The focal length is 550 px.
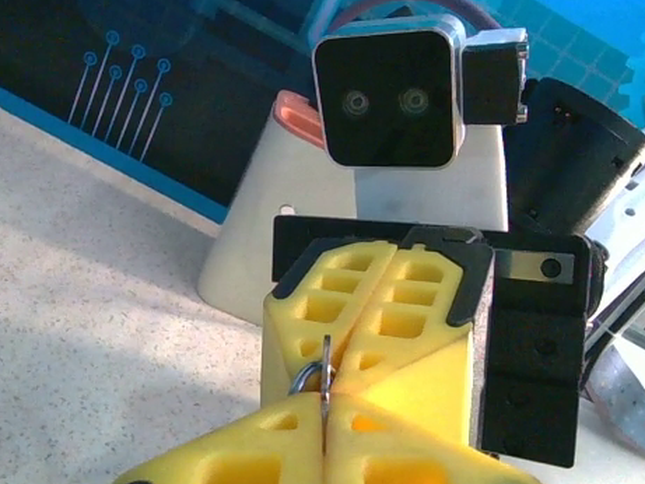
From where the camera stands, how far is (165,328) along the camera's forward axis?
0.49 m

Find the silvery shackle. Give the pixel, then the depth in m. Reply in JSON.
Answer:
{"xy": [305, 375], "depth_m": 0.107}

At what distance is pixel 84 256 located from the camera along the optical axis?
20.19 inches

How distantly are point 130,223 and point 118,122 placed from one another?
0.20m

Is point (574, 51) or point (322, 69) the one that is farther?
point (574, 51)

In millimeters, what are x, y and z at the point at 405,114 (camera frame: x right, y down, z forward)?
(24, -38, 160)

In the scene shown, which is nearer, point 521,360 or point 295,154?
point 521,360

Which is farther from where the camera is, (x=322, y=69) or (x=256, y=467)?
(x=322, y=69)

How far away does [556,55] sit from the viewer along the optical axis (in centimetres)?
63.7

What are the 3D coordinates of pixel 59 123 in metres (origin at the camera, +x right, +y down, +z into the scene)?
(-0.358, -0.161, 0.727)

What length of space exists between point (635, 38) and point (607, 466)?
0.51 meters

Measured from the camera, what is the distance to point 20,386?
1.215ft

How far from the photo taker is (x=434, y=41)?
0.484 ft

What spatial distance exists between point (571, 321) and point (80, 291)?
0.42 metres

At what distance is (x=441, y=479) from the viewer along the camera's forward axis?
69mm

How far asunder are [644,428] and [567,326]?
0.68 meters

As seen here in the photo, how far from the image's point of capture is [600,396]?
0.75 m

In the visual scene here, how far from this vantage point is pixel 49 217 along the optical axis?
21.11 inches
